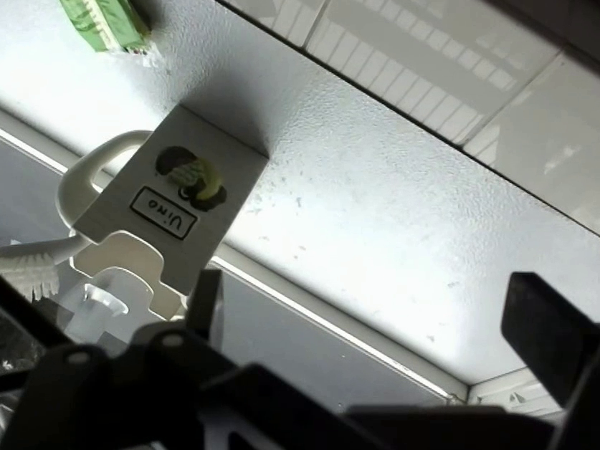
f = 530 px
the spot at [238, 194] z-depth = 49.7 centimetres.
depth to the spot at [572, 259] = 49.1 centimetres.
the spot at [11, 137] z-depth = 64.2 centimetres.
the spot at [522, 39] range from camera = 36.3 centimetres.
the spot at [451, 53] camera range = 38.6 centimetres.
